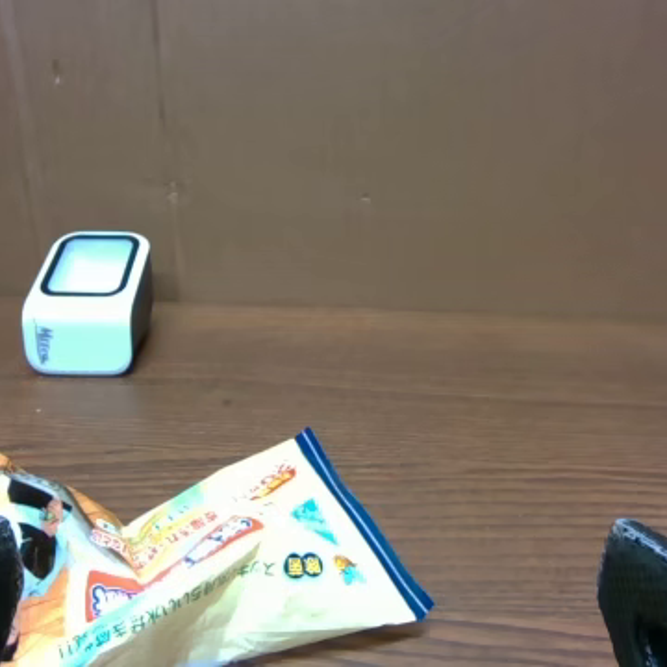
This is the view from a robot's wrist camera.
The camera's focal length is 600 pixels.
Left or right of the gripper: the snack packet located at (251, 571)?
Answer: left
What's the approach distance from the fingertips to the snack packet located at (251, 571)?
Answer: around 128 millimetres
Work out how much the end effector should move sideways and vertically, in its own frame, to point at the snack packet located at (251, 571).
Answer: 25 millimetres to the left, then 139 millimetres down
